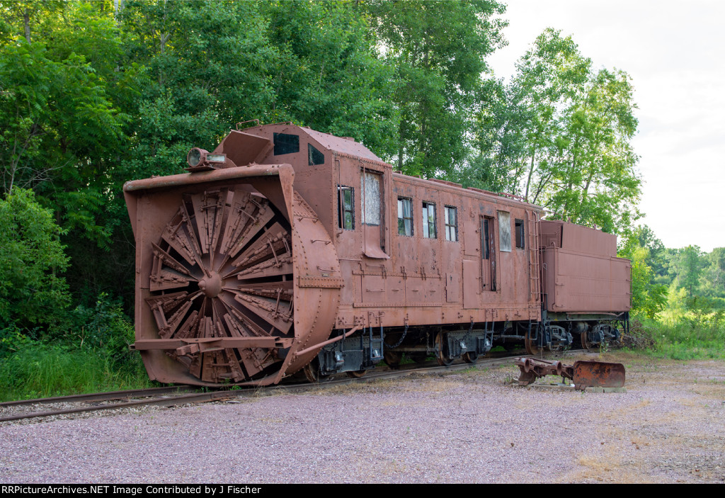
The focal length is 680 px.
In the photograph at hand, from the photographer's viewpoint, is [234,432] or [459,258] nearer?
[234,432]

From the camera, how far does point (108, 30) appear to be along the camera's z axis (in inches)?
595

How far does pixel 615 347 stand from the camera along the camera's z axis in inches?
864

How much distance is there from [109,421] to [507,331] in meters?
12.2

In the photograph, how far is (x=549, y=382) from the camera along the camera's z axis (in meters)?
12.0

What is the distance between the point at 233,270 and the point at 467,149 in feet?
72.1

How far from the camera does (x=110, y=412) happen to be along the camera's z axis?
27.9 feet

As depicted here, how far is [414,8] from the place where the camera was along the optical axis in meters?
30.9

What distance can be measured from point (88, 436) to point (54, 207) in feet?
28.7

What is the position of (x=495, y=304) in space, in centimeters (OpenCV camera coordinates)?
(303, 127, 1534)

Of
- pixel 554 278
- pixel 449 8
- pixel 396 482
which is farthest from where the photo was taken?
pixel 449 8

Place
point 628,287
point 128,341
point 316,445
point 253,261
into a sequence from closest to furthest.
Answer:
point 316,445 < point 253,261 < point 128,341 < point 628,287

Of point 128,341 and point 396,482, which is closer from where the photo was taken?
point 396,482

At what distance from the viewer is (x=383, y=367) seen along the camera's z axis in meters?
15.7

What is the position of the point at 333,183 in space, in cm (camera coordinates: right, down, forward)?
(-46, -105, 1087)

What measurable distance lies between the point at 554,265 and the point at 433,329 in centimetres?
539

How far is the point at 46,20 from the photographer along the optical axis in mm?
16391

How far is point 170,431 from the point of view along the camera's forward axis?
7.25 metres

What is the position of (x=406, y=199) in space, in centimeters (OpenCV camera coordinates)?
(82, -93, 1275)

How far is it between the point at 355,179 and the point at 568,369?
4.78 m

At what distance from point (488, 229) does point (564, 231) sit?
4.17 metres

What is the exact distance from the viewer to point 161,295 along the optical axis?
37.5ft

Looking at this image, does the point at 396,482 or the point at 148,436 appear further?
the point at 148,436
